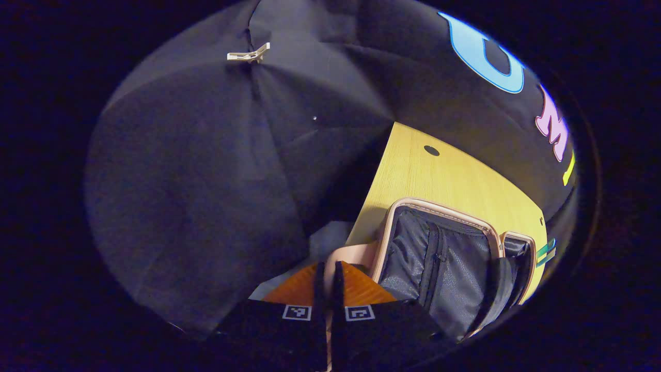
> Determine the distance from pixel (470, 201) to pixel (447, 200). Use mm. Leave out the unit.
86
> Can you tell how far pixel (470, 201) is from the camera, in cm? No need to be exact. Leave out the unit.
30
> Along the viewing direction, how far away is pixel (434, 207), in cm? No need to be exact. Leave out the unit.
20
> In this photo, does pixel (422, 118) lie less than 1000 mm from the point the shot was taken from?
Yes
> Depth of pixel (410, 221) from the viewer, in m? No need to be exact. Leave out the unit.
0.20
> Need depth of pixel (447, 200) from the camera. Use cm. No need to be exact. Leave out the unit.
30
